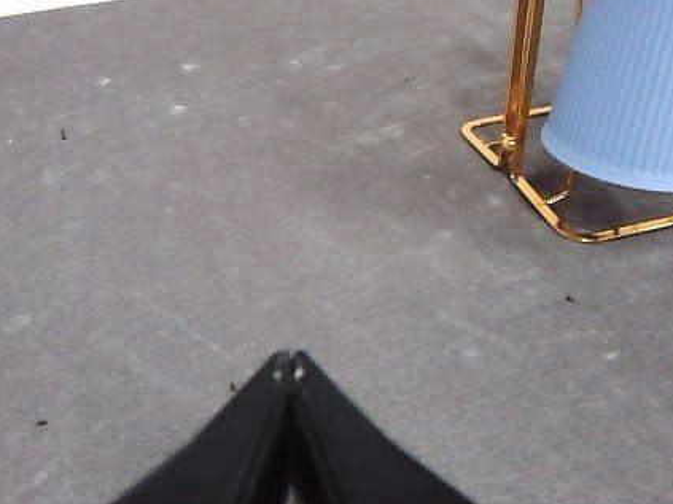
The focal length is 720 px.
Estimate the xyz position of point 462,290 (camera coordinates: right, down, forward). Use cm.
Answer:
(5.5, 1.7, 32.3)

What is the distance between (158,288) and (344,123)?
0.181 m

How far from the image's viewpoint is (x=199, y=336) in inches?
11.95

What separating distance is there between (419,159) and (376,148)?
0.028 meters

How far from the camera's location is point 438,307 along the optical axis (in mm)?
315

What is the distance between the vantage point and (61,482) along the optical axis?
0.815 feet

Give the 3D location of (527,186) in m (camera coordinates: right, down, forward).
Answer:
(0.099, -0.034, 0.385)

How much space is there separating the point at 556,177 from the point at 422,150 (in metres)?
0.076

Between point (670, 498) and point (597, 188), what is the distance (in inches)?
7.22

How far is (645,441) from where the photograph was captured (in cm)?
25.8

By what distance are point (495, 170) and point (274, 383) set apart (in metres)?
0.311

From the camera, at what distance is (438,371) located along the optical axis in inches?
11.24

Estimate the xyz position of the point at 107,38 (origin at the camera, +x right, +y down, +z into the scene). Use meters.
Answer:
(-0.192, -0.179, 0.592)

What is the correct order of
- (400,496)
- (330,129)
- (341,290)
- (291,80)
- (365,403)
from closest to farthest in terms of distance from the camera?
(400,496), (365,403), (341,290), (330,129), (291,80)

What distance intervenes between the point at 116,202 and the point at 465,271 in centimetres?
19.0

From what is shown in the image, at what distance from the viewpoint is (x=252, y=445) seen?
9.4 cm

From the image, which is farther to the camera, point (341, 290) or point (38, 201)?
point (38, 201)

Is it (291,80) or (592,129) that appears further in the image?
(291,80)

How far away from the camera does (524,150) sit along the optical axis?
41.7 cm

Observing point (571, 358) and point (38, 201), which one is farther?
point (38, 201)

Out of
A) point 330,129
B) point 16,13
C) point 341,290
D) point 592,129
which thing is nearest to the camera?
point 592,129

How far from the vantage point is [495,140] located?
0.429 meters

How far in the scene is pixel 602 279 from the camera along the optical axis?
1.070 feet
